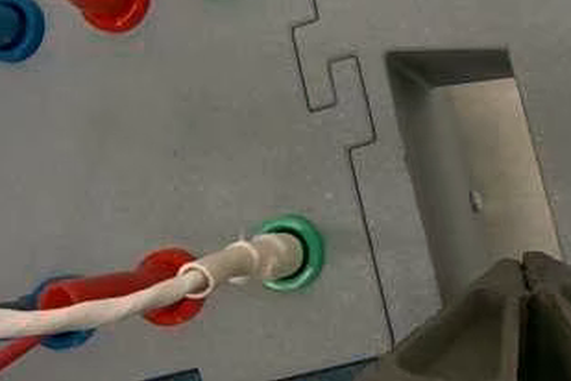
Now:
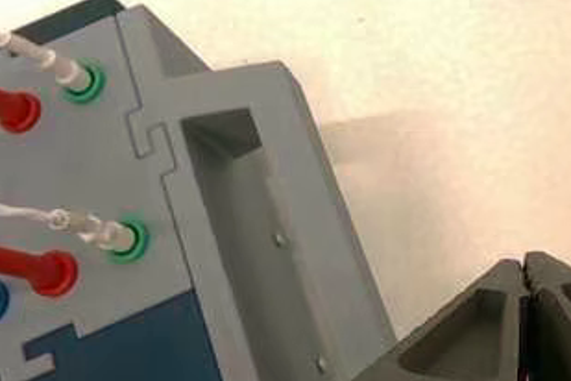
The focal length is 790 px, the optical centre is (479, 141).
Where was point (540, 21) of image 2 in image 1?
out of view
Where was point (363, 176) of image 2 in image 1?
out of view
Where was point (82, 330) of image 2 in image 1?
out of view
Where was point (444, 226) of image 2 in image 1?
out of view
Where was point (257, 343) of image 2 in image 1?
out of view
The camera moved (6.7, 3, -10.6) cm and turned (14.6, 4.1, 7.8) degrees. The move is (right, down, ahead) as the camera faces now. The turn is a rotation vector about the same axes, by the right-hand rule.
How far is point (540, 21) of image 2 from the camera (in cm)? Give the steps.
Match in image 1: out of view, so can't triangulate
Depth ≈ 34.0 cm
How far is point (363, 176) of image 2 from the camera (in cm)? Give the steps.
Match in image 1: out of view, so can't triangulate
Depth ≈ 32.7 cm
